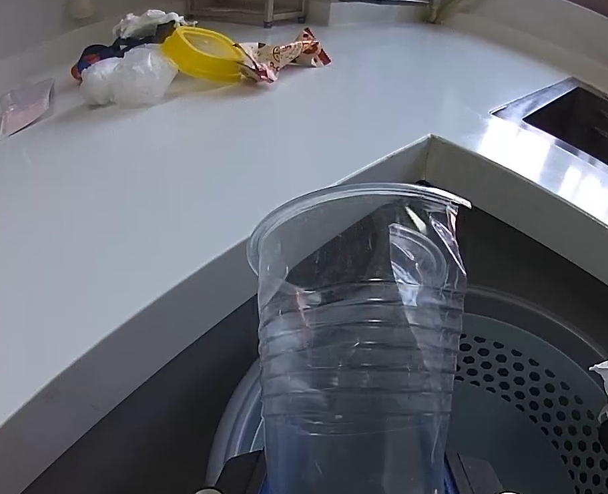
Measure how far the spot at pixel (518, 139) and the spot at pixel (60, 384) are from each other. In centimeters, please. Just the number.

32.1

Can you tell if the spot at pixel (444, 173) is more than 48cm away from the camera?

no

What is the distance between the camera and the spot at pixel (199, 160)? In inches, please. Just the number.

8.7

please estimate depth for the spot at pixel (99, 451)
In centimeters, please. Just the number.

14.7

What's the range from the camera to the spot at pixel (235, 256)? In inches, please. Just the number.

6.7

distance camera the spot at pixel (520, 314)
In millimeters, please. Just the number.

240

